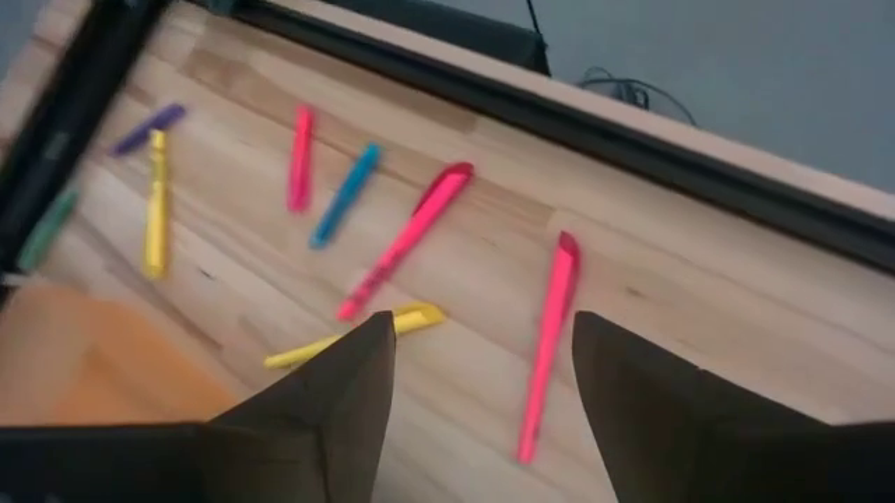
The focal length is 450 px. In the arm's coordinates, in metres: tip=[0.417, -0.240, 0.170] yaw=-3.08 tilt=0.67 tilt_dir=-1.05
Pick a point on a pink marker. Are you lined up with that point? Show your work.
Pink marker: at (567, 257)
Where the gripper would land if lowered straight down: (558, 349)
Offset right in the picture ≈ 0.008 m
Offset up in the picture ≈ 0.055 m
Picture right, in the arm's axes = (cos(yaw), sin(yaw)) = (cos(-3.08), sin(-3.08)) = (-0.998, -0.062)
Picture up, in the arm's axes = (-sin(yaw), cos(yaw)) = (0.062, -0.998)
Move = offset right × picture right + offset up × picture up = 0.008 × (-0.998, -0.062) + 0.055 × (0.062, -0.998) = (-0.005, -0.055) m
Target = tip + move = (0.417, -0.240) + (-0.005, -0.055) = (0.412, -0.295) m
Length of the move = √((-0.005)² + (-0.055)²) = 0.055 m
Lined up (within 0.02 m)? 0.055 ≥ 0.02, so no
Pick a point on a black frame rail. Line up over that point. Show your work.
Black frame rail: at (825, 222)
Where the gripper would land if lowered straight down: (558, 349)
Offset right in the picture ≈ 0.140 m
Offset up in the picture ≈ 0.063 m
Picture right, in the arm's axes = (cos(yaw), sin(yaw)) = (cos(-3.08), sin(-3.08)) = (-0.998, -0.062)
Picture up, in the arm's axes = (-sin(yaw), cos(yaw)) = (0.062, -0.998)
Move = offset right × picture right + offset up × picture up = 0.140 × (-0.998, -0.062) + 0.063 × (0.062, -0.998) = (-0.136, -0.072) m
Target = tip + move = (0.417, -0.240) + (-0.136, -0.072) = (0.281, -0.312) m
Length of the move = √((-0.136)² + (-0.072)²) = 0.154 m
Lined up to begin with (within 0.02 m)? 0.154 ≥ 0.02, so no
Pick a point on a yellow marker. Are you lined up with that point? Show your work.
Yellow marker: at (157, 210)
Where the gripper would land if lowered straight down: (558, 349)
Offset right in the picture ≈ -0.328 m
Offset up in the picture ≈ 0.117 m
Picture right, in the arm's axes = (cos(yaw), sin(yaw)) = (cos(-3.08), sin(-3.08)) = (-0.998, -0.062)
Picture up, in the arm's axes = (-sin(yaw), cos(yaw)) = (0.062, -0.998)
Move = offset right × picture right + offset up × picture up = -0.328 × (-0.998, -0.062) + 0.117 × (0.062, -0.998) = (0.335, -0.096) m
Target = tip + move = (0.417, -0.240) + (0.335, -0.096) = (0.752, -0.336) m
Length of the move = √(0.335² + (-0.096)²) = 0.348 m
Lined up (within 0.02 m)? 0.348 ≥ 0.02, so no
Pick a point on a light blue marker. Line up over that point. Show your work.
Light blue marker: at (355, 180)
Where the gripper would land if lowered straight down: (558, 349)
Offset right in the picture ≈ -0.136 m
Offset up in the picture ≈ 0.121 m
Picture right, in the arm's axes = (cos(yaw), sin(yaw)) = (cos(-3.08), sin(-3.08)) = (-0.998, -0.062)
Picture up, in the arm's axes = (-sin(yaw), cos(yaw)) = (0.062, -0.998)
Move = offset right × picture right + offset up × picture up = -0.136 × (-0.998, -0.062) + 0.121 × (0.062, -0.998) = (0.143, -0.112) m
Target = tip + move = (0.417, -0.240) + (0.143, -0.112) = (0.560, -0.352) m
Length of the move = √(0.143² + (-0.112)²) = 0.182 m
Lined up to begin with (within 0.02 m)? 0.182 ≥ 0.02, so no
